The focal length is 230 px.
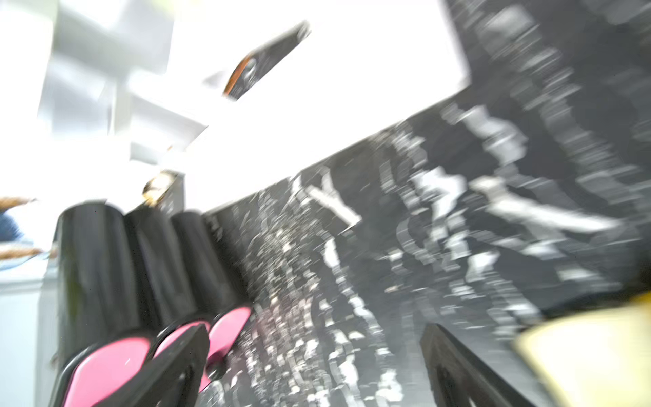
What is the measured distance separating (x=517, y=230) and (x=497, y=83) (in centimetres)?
10.8

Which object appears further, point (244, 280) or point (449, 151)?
point (244, 280)

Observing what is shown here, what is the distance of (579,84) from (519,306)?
146 mm

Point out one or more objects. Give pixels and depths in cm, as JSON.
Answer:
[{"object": "pink fronts", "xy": [105, 363], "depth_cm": 19.9}]

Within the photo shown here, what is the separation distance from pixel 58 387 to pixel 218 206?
247 mm

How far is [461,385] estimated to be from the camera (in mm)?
78

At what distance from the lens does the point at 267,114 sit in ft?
1.069

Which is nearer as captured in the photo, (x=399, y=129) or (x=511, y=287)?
(x=511, y=287)

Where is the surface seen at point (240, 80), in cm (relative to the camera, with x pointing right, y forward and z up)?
(-13.5, 40.8, 21.0)

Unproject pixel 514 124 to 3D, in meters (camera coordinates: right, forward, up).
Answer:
(0.149, 0.171, 0.057)

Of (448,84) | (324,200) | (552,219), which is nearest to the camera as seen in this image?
(552,219)

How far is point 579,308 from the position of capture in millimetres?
143

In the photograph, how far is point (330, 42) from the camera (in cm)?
26.9

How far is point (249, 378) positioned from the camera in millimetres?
311

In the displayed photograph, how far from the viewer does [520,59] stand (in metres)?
0.173

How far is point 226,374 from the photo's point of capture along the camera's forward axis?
339 millimetres

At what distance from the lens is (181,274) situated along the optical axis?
0.878ft

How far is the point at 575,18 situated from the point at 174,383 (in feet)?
0.970
